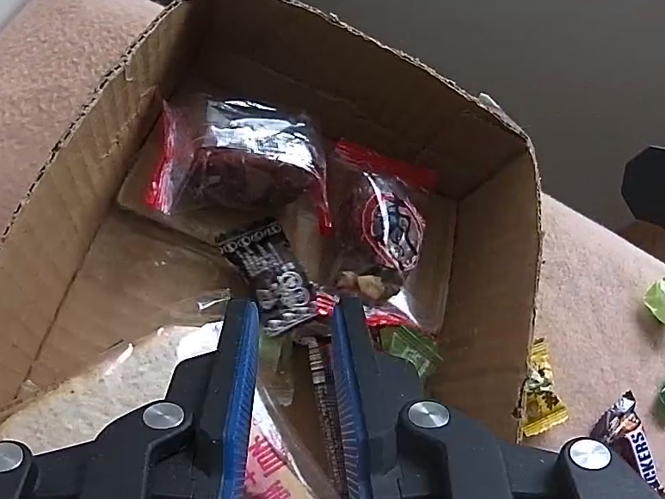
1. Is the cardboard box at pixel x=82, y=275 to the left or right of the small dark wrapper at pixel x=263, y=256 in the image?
left
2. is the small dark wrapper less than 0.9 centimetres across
Nope.
